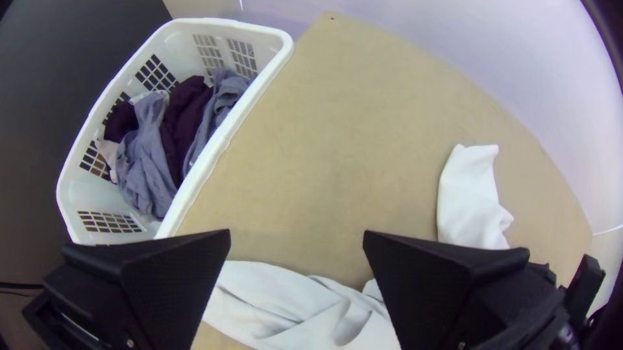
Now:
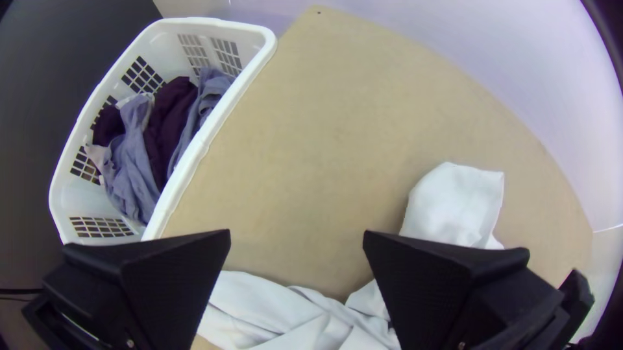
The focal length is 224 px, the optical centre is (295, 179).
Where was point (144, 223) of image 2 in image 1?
[157, 218]
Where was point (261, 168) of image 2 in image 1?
[281, 163]
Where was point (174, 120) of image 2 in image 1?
[190, 117]
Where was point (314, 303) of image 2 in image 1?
[333, 290]
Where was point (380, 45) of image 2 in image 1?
[391, 51]
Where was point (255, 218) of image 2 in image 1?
[275, 210]
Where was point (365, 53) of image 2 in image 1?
[376, 58]
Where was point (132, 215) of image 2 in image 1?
[145, 210]
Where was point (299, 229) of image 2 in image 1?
[317, 221]
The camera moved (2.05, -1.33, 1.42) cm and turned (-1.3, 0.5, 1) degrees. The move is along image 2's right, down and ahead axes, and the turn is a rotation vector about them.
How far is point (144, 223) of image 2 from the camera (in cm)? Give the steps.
In image 1: (157, 218)
Lens distortion: too large to triangulate
Depth ≈ 33.7 cm
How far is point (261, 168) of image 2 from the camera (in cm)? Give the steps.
In image 1: (281, 163)
Lens distortion: small
With the camera's turn undone = (281, 163) rotated by (1.3, -0.5, -1) degrees = (279, 158)
Parallax in x = 279 − 261 = 18 px
Pixels from centre = 279 − 295 = -16 px
Depth = (focal length × move right − pixels from centre × move ahead) ÷ parallax = (224 × 2.05 − (-16) × 1.42) ÷ 18 = (459.2 − (-22.72)) ÷ 18 = 481.92 ÷ 18 = 26.8 cm
